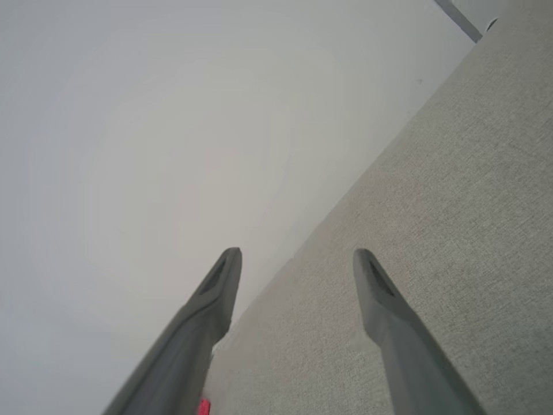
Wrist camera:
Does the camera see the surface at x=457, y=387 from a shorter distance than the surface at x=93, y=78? yes
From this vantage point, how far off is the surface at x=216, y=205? 669 mm
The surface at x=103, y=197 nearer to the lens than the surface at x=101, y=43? no
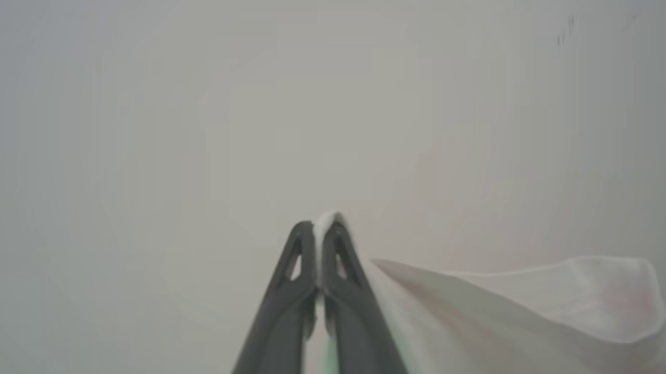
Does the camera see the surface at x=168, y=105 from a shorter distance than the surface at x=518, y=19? yes
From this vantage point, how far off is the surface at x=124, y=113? 363 mm
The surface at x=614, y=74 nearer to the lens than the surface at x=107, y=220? no
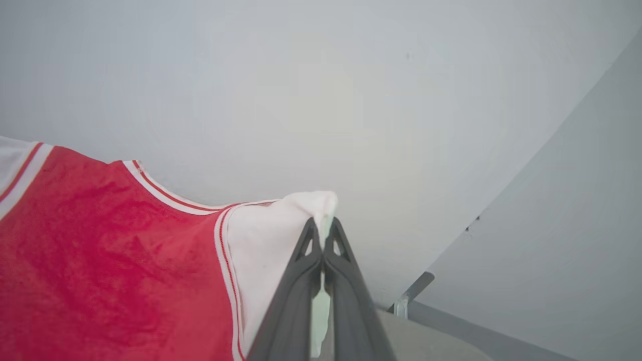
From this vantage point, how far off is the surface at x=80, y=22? 352 mm
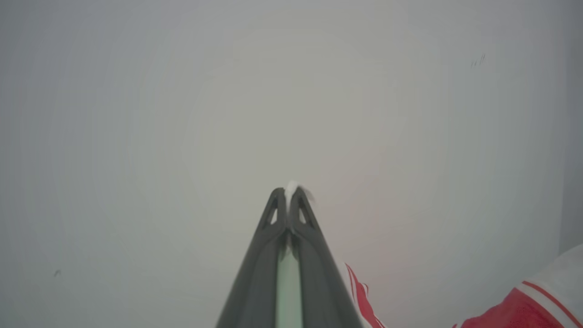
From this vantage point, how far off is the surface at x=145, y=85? 289 mm
